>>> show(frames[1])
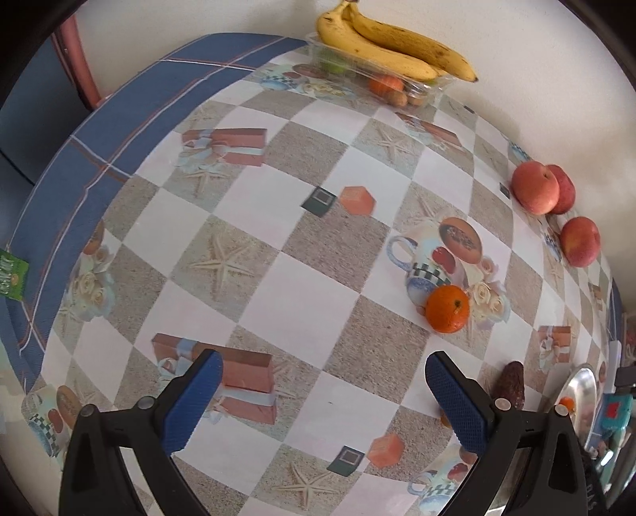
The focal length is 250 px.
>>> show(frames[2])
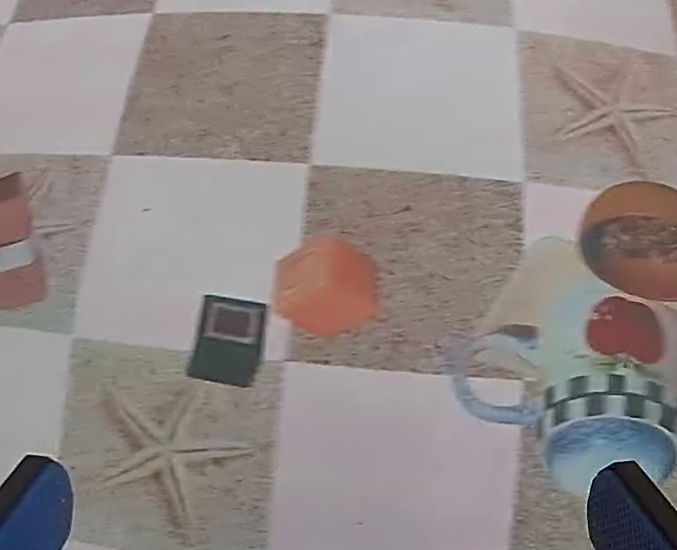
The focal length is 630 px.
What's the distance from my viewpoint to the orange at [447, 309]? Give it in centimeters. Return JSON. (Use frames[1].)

{"result_cm": 15.4}

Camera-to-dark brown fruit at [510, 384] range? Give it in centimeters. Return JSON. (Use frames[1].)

{"result_cm": 15.0}

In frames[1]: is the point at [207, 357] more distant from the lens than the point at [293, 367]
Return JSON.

{"result": false}

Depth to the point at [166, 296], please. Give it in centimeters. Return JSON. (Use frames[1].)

{"result_cm": 15.6}

